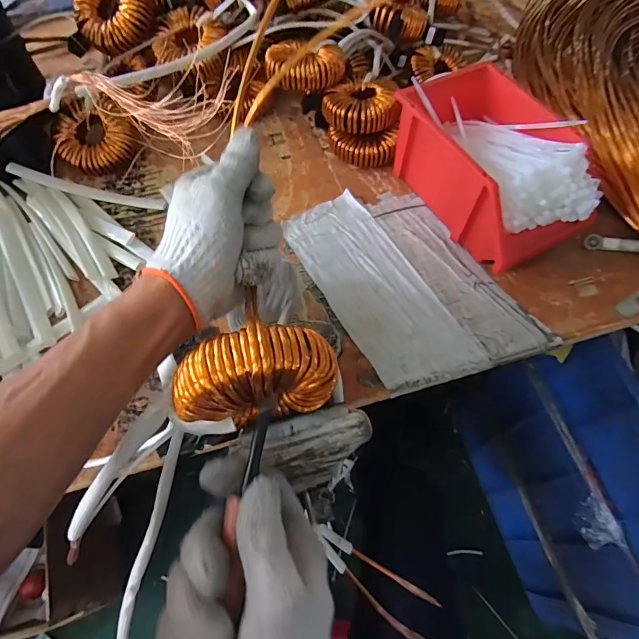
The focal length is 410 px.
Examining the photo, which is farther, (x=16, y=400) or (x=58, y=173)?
(x=58, y=173)

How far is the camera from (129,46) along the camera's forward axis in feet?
1.933

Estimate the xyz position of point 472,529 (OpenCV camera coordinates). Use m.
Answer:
(0.422, 0.581, 1.132)

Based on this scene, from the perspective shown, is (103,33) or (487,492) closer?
(103,33)

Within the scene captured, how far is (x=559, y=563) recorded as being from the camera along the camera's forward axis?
835 mm

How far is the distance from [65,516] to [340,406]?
746 millimetres

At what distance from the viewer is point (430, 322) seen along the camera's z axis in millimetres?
488

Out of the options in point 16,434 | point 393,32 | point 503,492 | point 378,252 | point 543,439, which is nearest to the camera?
point 16,434

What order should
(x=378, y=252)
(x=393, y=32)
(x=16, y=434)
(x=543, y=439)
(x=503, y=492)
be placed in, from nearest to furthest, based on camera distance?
(x=16, y=434) → (x=378, y=252) → (x=393, y=32) → (x=543, y=439) → (x=503, y=492)

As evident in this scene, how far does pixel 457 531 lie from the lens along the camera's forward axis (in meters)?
1.147

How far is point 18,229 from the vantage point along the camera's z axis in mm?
527

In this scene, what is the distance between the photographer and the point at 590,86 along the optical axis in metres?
0.635

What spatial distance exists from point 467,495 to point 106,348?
3.812ft

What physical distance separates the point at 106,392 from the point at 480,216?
1.433 ft

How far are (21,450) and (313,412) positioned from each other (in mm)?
180

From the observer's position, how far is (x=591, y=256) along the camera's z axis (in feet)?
1.800

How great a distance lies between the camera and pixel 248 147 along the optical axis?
311mm

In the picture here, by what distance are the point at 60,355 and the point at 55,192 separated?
422 mm

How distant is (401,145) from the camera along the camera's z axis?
1.865ft

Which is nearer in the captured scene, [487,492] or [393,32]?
[393,32]

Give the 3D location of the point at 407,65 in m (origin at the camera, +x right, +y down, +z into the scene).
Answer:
(0.146, -0.422, 0.681)

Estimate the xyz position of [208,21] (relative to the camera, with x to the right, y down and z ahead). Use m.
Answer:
(-0.162, -0.436, 0.600)

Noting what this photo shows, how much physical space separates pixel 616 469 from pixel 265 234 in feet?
2.112
